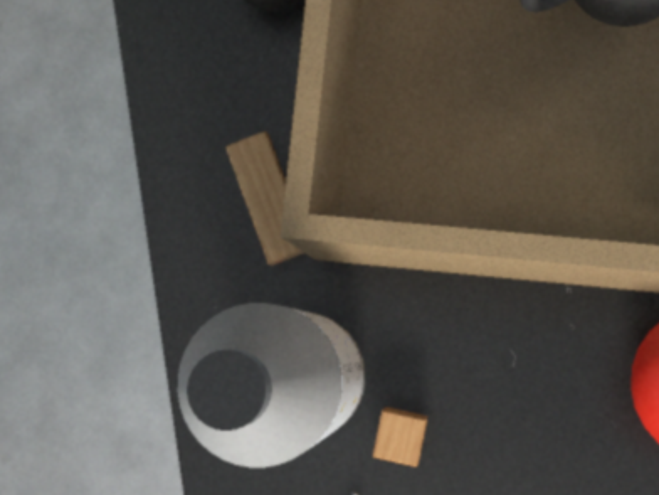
The segment joining the surface at (525, 253) and the surface at (621, 115) has a length of 15.9 cm.
In the depth comparison of the bottle near (284, 383) and the block near (400, 436), the closer one is the bottle.
The real-world distance between the surface at (461, 218) and the bottle near (284, 383) is approximately 20.2 cm.
The camera is separated from the surface at (525, 253) by 45.2 cm.
The surface at (621, 115) appears at a camera distance of 56.9 cm.
The surface at (268, 367) appears at a camera distance of 40.4 cm.
In this photo, of the surface at (57, 457) and the surface at (414, 122), the more distant one is the surface at (57, 457).
